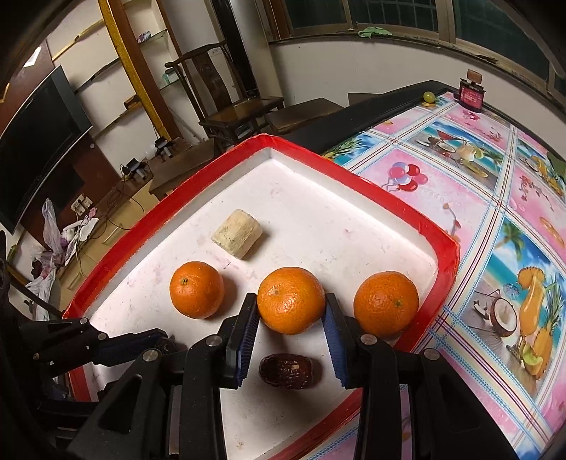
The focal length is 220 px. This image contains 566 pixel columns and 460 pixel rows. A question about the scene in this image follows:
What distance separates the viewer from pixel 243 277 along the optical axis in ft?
0.486

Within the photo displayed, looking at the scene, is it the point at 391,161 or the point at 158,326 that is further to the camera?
the point at 391,161

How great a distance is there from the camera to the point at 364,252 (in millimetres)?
144

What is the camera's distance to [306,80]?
4.553ft

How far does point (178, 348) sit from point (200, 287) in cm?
5.6

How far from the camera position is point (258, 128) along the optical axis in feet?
3.922

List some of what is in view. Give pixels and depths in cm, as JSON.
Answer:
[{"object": "round orange mandarin", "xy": [291, 300], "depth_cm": 10.0}, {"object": "loose date", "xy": [290, 371], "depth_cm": 9.7}, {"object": "red-rimmed white foam tray", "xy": [439, 244], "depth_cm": 11.8}]

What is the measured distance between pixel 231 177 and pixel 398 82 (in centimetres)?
133.0

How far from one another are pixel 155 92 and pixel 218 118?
683mm

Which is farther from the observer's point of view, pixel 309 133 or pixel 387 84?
pixel 387 84

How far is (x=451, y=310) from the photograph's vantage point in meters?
0.112

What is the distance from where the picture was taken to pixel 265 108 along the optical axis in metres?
1.114

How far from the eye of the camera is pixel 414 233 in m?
0.131

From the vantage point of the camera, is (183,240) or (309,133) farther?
(309,133)

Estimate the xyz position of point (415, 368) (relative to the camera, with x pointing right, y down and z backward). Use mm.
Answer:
(48, 48, -62)

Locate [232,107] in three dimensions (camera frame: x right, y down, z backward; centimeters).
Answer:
(-39.3, -93.7, -125.1)

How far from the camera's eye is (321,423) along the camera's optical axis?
0.270ft

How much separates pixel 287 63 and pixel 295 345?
1.989 m
